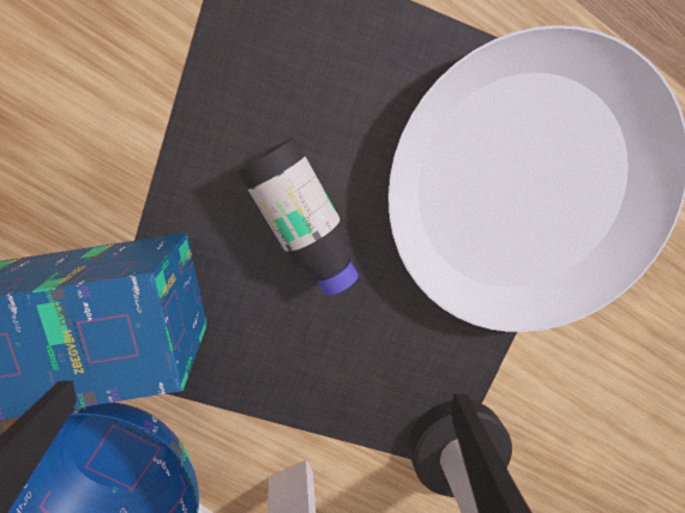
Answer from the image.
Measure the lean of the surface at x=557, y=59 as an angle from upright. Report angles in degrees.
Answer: About 51°.
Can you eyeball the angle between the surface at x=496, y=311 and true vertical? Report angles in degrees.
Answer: About 48°.
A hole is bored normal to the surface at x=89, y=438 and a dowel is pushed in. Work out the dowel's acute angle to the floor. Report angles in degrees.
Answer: About 90°.
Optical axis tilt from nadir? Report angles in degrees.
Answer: About 19°.
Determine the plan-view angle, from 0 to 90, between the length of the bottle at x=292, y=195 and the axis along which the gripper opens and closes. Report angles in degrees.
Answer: About 60°.
